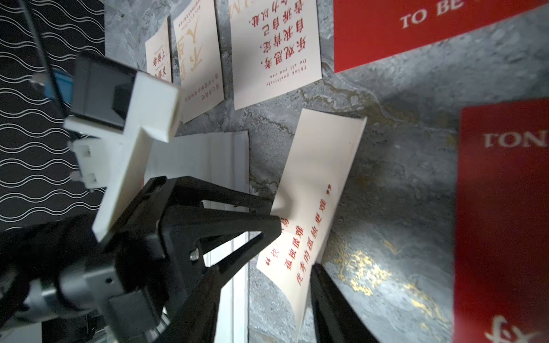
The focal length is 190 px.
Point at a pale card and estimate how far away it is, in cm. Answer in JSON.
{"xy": [326, 138], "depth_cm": 14.1}
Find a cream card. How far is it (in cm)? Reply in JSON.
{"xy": [273, 27], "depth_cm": 16.9}
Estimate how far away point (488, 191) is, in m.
0.09
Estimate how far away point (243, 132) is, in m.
0.19
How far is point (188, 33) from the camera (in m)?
0.26
